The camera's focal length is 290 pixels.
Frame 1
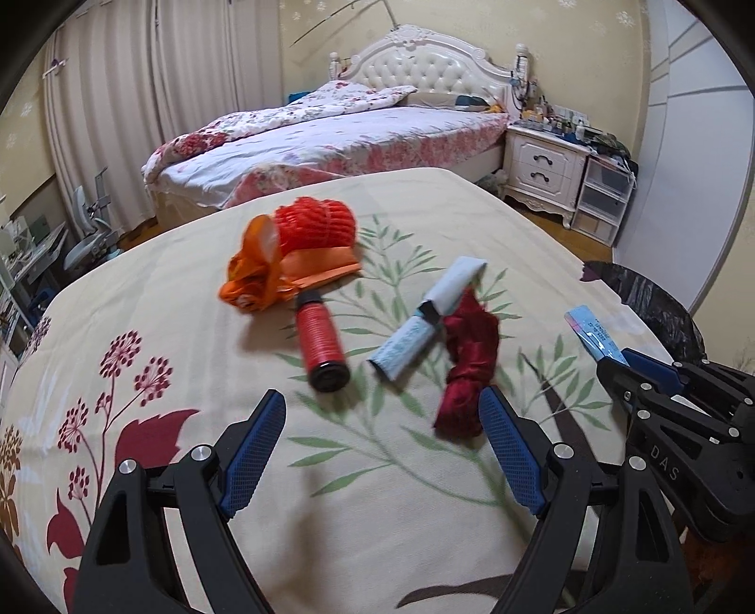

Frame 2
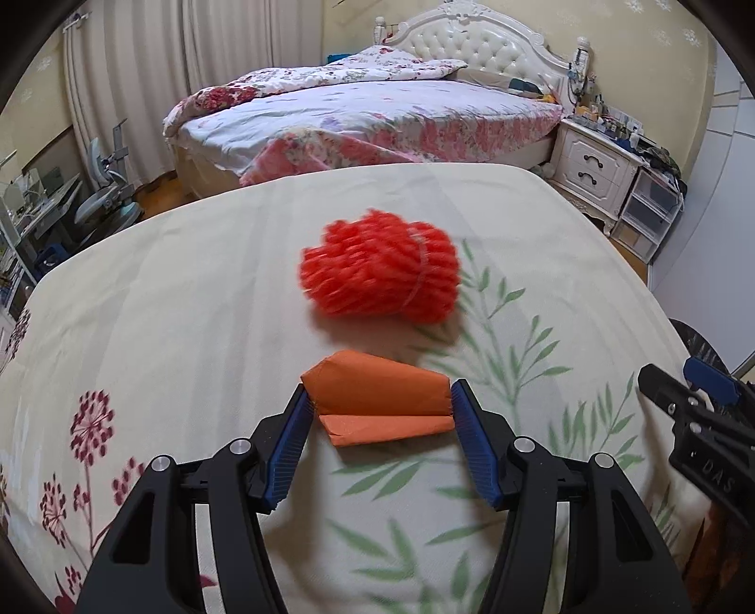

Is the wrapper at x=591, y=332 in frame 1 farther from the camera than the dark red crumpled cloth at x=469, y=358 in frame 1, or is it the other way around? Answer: The wrapper, I'd say.
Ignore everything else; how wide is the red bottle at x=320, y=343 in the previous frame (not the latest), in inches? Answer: Approximately 1 inch.
